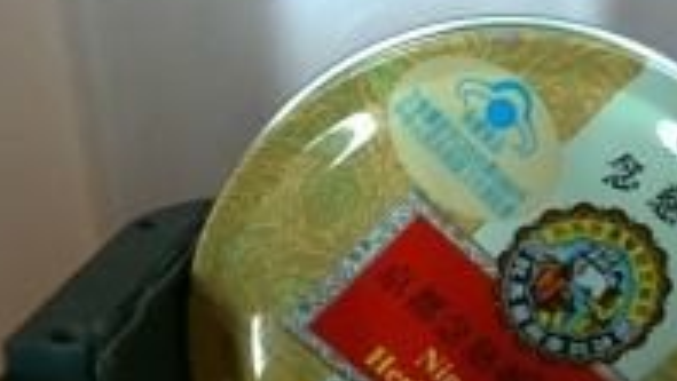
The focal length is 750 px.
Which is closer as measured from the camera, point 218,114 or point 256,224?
point 256,224

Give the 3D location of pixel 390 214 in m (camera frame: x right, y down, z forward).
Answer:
(0.005, 0.002, 0.069)

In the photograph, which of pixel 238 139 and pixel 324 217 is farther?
pixel 238 139

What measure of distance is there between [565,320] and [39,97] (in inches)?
4.09

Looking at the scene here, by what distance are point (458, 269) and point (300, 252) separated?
0.59 inches

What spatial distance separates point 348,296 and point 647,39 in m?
0.08

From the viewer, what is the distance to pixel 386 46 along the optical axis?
0.07 m

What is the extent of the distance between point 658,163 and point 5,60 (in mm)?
113

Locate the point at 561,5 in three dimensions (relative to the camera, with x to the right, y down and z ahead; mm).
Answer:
(38, -32, 124)

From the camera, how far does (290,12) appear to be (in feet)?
0.42

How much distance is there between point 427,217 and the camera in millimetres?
68

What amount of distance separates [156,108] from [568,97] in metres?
0.09

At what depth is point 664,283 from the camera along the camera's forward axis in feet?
0.22

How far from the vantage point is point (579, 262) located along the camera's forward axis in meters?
0.07

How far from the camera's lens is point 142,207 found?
141 mm

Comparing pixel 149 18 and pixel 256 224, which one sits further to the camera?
pixel 149 18

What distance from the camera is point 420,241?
0.07m

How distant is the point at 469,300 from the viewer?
0.07m

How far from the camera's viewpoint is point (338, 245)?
2.77 inches

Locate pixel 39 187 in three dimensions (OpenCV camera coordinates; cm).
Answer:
(-5.4, -0.1, 14.1)
